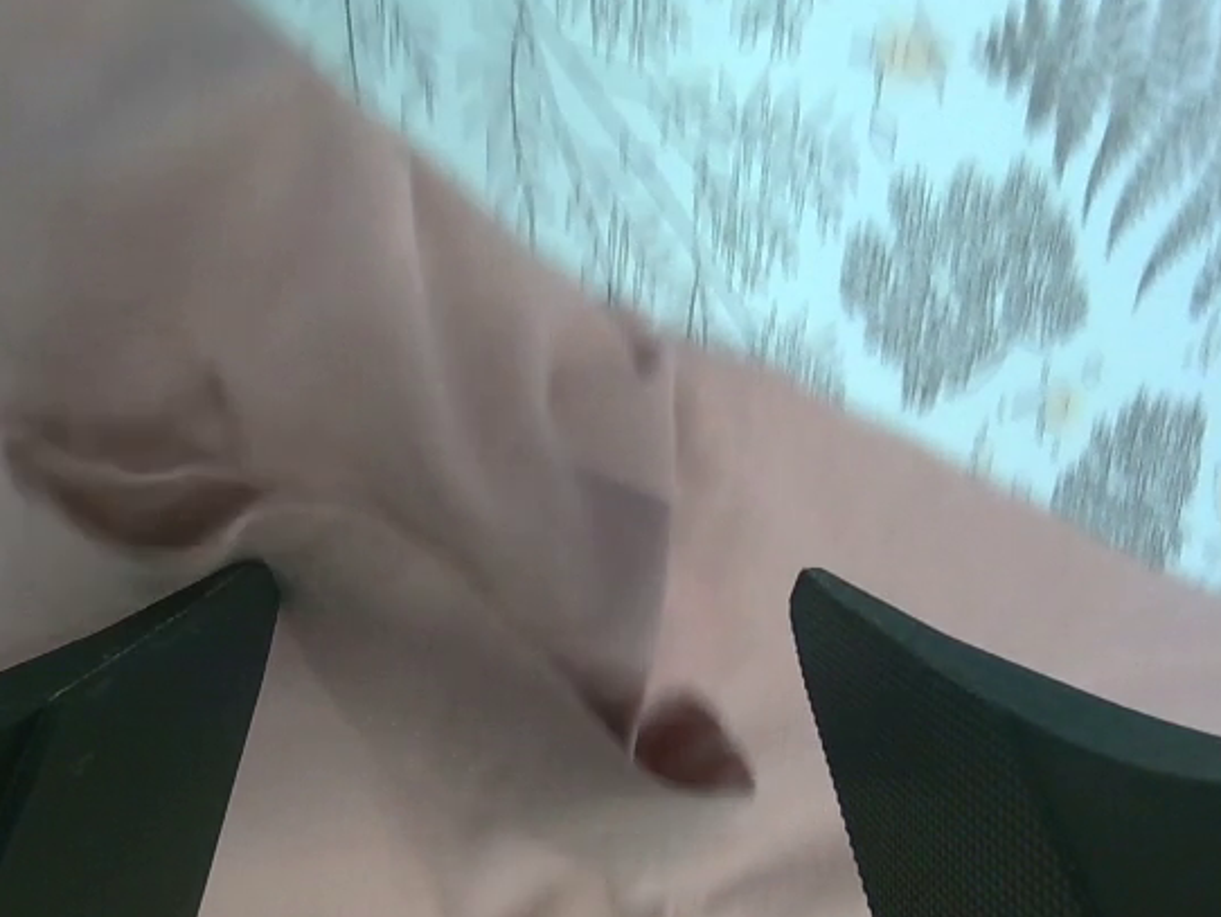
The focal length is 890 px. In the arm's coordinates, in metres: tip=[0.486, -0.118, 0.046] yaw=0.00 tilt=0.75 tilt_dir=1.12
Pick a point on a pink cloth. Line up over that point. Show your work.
Pink cloth: at (170, 321)
Where the gripper would land: (517, 580)
Offset right in the picture: about -0.053 m
Offset up in the picture: about 0.045 m
Picture right, in the arm's axes = (cos(yaw), sin(yaw)) = (cos(0.00), sin(0.00)) = (1.000, 0.000)
Picture up, in the arm's axes = (-sin(yaw), cos(yaw)) = (0.000, 1.000)
Move = offset right * picture right + offset up * picture up = -0.053 * (1.000, 0.000) + 0.045 * (0.000, 1.000) = (-0.053, 0.045) m
Goal = tip + move = (0.486, -0.118) + (-0.053, 0.045) = (0.433, -0.073) m
Distance to move = sqrt((-0.053)^2 + 0.045^2) = 0.070 m
Lined up to begin with (within 0.02 m)? 0.070 >= 0.02, so no
